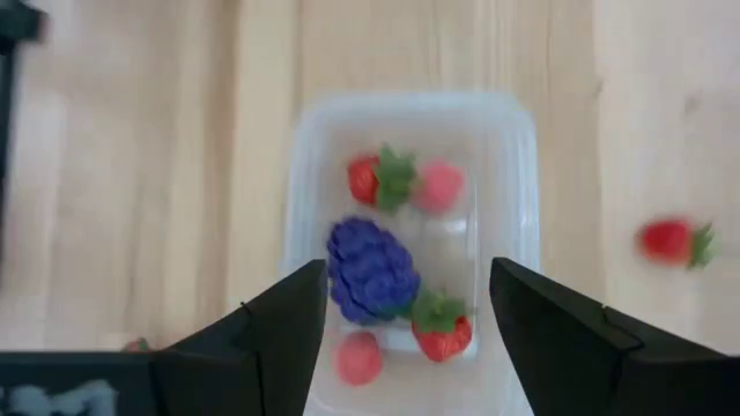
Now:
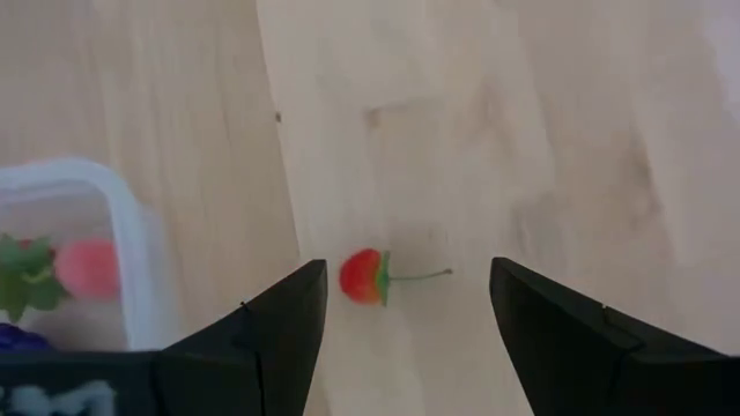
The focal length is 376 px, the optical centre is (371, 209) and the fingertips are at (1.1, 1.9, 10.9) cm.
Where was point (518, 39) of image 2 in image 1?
out of view
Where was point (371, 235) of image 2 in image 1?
[674, 208]
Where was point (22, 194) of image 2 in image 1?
[426, 115]
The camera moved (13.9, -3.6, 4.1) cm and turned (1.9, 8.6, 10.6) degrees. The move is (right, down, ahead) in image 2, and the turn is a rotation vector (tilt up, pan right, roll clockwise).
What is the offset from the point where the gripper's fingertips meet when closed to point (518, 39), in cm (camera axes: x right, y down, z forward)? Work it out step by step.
In image 1: out of view, so can't triangulate
Depth by eye ≈ 20.5 cm
Right of the camera ≈ 8.1 cm
Down from the camera ≈ -9.4 cm
From the fingertips = (right, down, depth) − fingertips = (8.1, -9.4, 20.5) − (1.1, 1.9, 10.9) = (7.0, -11.3, 9.6) cm
Between the fingers? no
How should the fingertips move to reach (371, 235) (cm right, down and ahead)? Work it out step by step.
In image 1: (674, 208)
Lens distortion: small
Corrected for the turn = (674, 208) rotated by (-1.9, -8.6, -10.6) degrees = (587, 175)
Disparity in x = 587 − 371 = 216 px
Pixels from centre = 587 − 371 = 216 px
Depth = (focal length × move right − pixels from centre × move ahead) / disparity = (376 × 13.9 − 216 × 4.1) / 216 = (5226.4 − 885.6) / 216 = 4340.8 / 216 = 20.1 cm
Right of the camera = (x − centre x) × depth / focal length = (371 − 371) × 20.1 / 376 = 0.0 cm
Down from the camera = (y − centre y) × depth / focal length = (235 − 209) × 20.1 / 376 = 1.4 cm
From the fingertips = (right, down, depth) − fingertips = (0.0, 1.4, 20.1) − (1.1, 1.9, 10.9) = (-1.1, -0.5, 9.2) cm
Between the fingers? no
